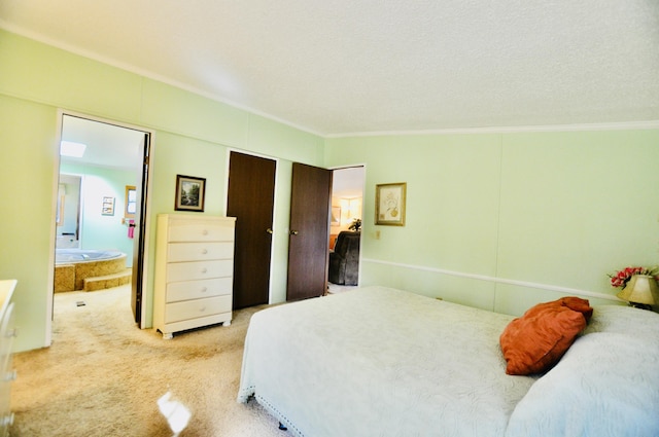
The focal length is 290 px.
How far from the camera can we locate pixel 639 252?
249cm

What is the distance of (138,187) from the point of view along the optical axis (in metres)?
3.12

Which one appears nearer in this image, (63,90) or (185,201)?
(63,90)

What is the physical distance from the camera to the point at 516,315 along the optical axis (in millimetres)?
2969

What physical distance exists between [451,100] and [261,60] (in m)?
1.80

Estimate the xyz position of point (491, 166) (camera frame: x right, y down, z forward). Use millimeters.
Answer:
(1801, -583, 3168)

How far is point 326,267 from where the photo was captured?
14.9 ft

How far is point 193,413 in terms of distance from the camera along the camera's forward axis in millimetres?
1698

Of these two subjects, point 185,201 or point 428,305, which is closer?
point 428,305

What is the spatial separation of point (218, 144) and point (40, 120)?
1490mm

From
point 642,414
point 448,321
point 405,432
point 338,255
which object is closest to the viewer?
point 642,414

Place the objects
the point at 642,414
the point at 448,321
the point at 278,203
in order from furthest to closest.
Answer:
1. the point at 278,203
2. the point at 448,321
3. the point at 642,414

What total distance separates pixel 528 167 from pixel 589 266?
1.09 meters

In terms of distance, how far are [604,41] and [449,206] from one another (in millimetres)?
1912

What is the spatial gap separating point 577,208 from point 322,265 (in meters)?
3.16

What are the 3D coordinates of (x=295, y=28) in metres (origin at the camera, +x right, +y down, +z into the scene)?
(-0.24, -1.31, 1.96)

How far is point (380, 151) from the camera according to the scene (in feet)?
13.1

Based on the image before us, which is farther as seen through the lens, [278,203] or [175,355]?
[278,203]

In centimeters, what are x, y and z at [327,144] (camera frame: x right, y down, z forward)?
(-2, -119, 459)

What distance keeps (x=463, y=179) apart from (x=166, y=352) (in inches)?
137

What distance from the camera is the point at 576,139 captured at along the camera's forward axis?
278 cm

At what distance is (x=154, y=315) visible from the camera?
114 inches

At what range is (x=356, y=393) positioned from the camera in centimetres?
121
